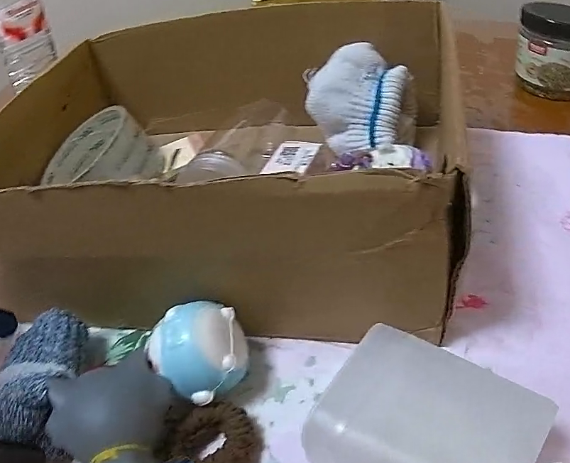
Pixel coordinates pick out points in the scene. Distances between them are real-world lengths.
The vector from the point at 503,350 to the point at 437,89 has a length of eight inches.
The camera is separated from the point at 190,33 by fifteen inches.
In camera coordinates, the point at 104,217 has a depth of nine inches.
